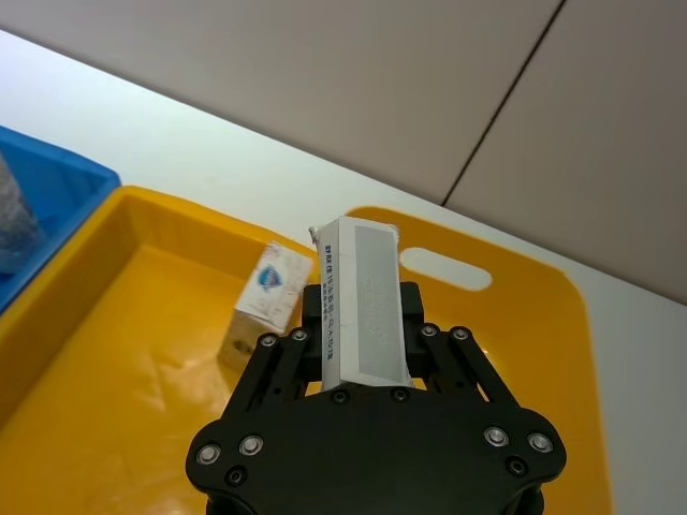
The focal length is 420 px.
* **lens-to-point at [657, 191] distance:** 39.4 centimetres.
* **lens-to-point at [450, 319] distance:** 39.5 centimetres.
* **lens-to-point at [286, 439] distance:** 10.9 centimetres.
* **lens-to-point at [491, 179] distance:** 45.3 centimetres.
